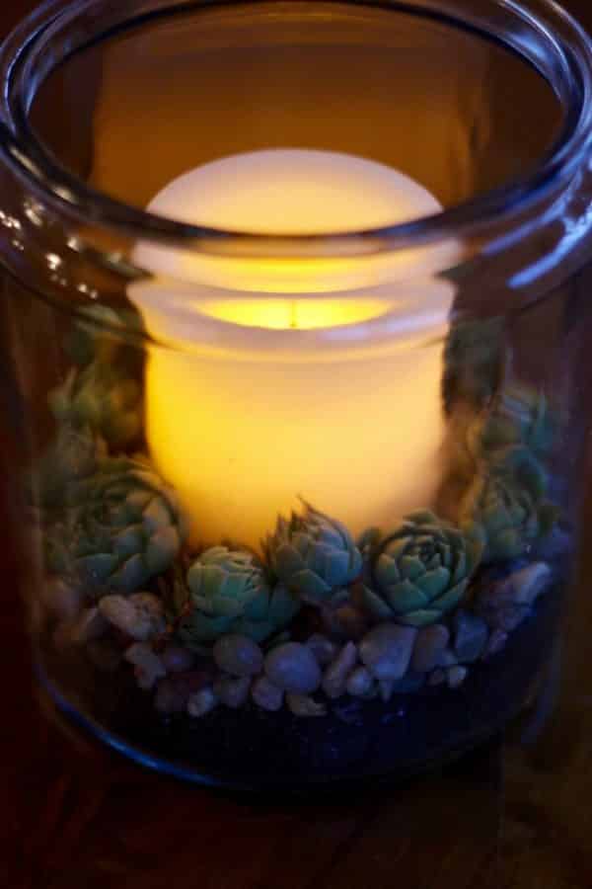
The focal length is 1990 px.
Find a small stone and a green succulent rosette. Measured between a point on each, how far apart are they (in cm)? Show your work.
Small stone: pixel (513, 597), depth ~ 50.5 cm
Green succulent rosette: pixel (117, 527), depth ~ 48.8 cm
Offset in the image plane ~ 10.1 cm
Depth offset = 50.5 - 48.8 = 1.7 cm
Total distance = sqrt(offset in the image plane**2 + depth offset**2) = sqrt(10.1**2 + 1.7**2) = 10.2 cm
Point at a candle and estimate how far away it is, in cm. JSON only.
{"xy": [292, 352], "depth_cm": 46.1}
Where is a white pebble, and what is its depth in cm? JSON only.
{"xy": [134, 614], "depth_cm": 49.1}
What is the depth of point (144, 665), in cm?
50.0
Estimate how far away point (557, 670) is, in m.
0.546
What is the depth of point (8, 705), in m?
0.534
